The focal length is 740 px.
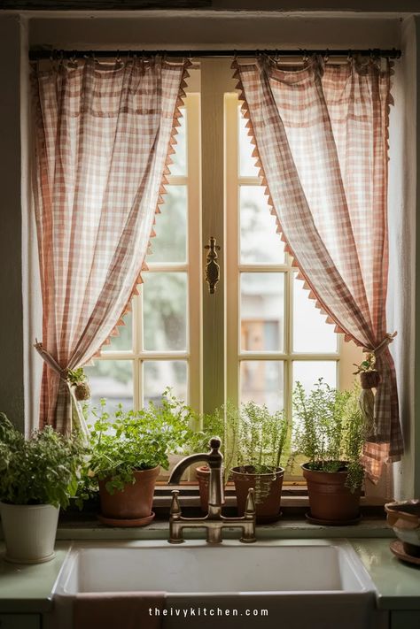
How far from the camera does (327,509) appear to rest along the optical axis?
2576 mm

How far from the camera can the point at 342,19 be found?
2.69 meters

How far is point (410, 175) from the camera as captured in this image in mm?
2559

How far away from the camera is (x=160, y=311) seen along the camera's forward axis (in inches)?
113

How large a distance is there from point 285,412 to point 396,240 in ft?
2.53

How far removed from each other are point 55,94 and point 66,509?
1.45 metres

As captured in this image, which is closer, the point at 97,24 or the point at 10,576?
the point at 10,576

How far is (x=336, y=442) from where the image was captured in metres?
2.62

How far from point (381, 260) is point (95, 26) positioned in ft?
4.37

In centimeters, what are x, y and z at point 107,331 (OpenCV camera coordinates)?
(-36, 6, 261)

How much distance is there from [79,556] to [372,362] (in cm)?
121

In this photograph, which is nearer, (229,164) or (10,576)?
(10,576)

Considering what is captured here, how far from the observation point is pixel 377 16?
2.61 m

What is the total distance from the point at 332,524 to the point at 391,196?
1197 mm

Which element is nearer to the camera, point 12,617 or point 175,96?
point 12,617

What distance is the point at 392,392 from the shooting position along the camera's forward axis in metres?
2.57

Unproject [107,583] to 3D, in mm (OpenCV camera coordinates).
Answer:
(-336, 885, 2434)

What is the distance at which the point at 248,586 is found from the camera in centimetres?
244

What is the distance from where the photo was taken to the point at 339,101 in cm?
265

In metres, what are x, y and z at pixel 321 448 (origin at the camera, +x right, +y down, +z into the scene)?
(0.40, 0.48, 2.63)

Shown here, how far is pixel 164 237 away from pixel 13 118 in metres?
0.71
